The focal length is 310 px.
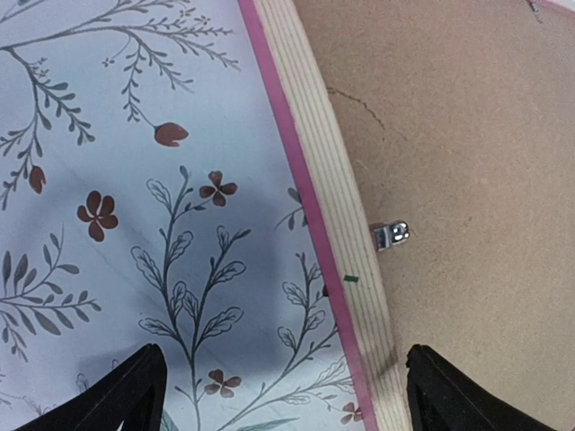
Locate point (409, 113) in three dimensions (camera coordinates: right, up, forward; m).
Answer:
(0.047, 0.037, 0.106)

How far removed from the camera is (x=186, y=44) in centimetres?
10.2

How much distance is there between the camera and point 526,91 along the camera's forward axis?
0.124 meters

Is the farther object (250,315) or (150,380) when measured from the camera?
(250,315)

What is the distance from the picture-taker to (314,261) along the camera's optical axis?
0.112 m

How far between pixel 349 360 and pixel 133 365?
81mm

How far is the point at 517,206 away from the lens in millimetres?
120

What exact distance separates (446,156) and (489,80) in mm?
55

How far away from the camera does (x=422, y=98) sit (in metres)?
0.108

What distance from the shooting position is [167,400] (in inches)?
3.96

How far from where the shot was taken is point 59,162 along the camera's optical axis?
0.093 m

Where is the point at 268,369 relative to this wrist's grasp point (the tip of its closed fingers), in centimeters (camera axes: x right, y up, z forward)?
(-0.7, -1.0, 1.5)

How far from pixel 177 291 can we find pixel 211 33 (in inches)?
3.88

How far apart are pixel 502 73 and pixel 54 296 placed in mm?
228

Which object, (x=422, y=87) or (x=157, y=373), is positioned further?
(x=422, y=87)

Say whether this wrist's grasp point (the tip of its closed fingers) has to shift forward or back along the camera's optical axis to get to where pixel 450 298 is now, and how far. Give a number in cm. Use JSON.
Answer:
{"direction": "forward", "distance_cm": 1.8}

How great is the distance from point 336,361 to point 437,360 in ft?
0.159

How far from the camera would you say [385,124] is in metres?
0.104

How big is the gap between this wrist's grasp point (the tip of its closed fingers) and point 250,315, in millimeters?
23

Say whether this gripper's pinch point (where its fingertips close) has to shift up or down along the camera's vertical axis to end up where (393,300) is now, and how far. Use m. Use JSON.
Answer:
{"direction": "up", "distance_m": 0.019}

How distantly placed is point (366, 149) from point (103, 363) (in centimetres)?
12.8

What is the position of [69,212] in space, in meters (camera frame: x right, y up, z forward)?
(-0.079, 0.000, 0.094)

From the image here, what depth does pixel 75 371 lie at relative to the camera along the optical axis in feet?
0.304

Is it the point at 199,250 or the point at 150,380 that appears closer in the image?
the point at 150,380

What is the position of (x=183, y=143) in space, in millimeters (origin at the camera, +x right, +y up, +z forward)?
(-36, 24, 103)
